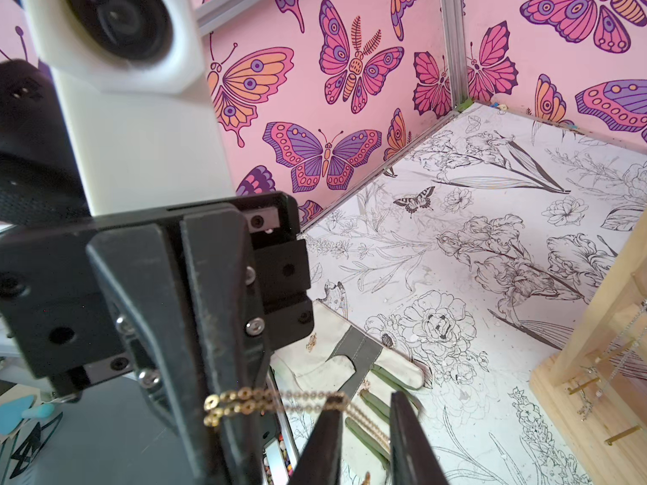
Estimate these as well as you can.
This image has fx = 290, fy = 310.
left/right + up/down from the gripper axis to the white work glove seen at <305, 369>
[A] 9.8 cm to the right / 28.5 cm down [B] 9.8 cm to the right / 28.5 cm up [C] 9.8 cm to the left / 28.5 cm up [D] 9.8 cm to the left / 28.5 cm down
D
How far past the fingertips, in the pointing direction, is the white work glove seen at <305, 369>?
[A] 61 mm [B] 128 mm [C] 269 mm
C
